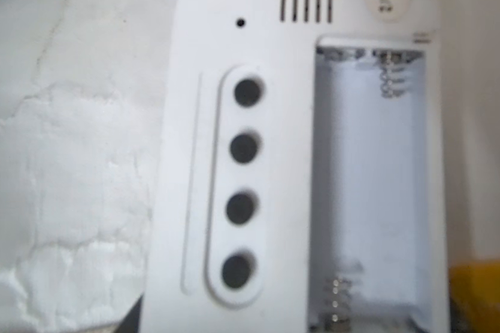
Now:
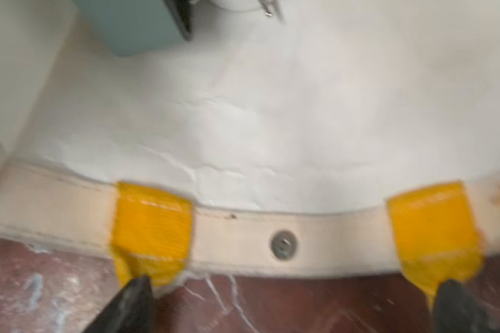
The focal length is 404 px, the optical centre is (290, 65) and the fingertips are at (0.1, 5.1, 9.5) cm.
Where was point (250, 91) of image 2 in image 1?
[116, 58]
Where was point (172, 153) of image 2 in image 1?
out of view
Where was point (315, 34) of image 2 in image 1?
out of view
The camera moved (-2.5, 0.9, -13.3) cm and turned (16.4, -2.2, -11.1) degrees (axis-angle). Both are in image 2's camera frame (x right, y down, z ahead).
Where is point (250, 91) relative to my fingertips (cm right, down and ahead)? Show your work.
Same point in image 1: (116, 58)
Lens distortion: small
Without the rotation = (116, 58) rotated by (-16.4, 2.2, 11.1) degrees = (123, 142)
Parallax in x = 123 - 250 = -127 px
Pixels from centre = 123 - 290 = -167 px
Depth = (focal length × move right - pixels from centre × move ahead) / parallax = (404 × (-2.5) - (-167) × (-13.3)) / (-127) = (-1010 - 2221.1) / (-127) = -3231.1 / (-127) = 25.4 cm
Right of the camera = (x - centre x) × depth / focal length = (250 - 290) × 25.4 / 404 = -2.5 cm
Down from the camera = (y - centre y) × depth / focal length = (91 - 65) × 25.4 / 404 = 1.6 cm
From the fingertips = (right, down, depth) - fingertips = (-2.5, 1.6, 25.4) - (0.1, 5.1, 9.5) = (-2.6, -3.5, 15.9) cm
Would closing now pinch that exact spot? no
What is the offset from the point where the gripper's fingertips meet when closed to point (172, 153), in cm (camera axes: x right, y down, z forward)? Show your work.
Same point in image 1: out of view, so can't triangulate
Estimated depth ≈ 22.9 cm
Right of the camera ≈ -6.7 cm
Down from the camera ≈ 4.7 cm
From the fingertips = (right, down, depth) - fingertips = (-6.7, 4.7, 22.9) - (0.1, 5.1, 9.5) = (-6.8, -0.4, 13.4) cm
Would closing now pinch that exact spot? no
